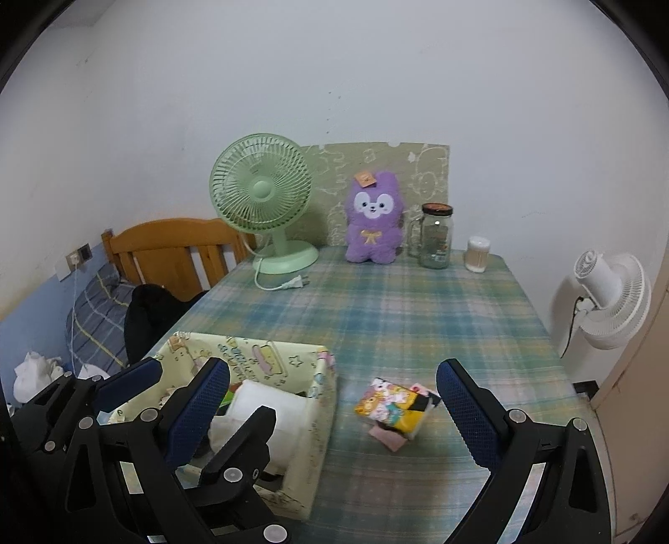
Could you work out the distance between the colourful cartoon pouch at pixel (394, 410) and the bin at pixel (318, 401), in centimeters? Return JSON. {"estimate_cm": 9.5}
How far is the surface at (378, 312) located from the surface at (254, 398), in centimeters? Return JSON. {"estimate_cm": 28.4}
Is the bin at pixel (318, 401) or is the surface at (314, 338) the farther one from the camera? Return JSON. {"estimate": "surface at (314, 338)"}
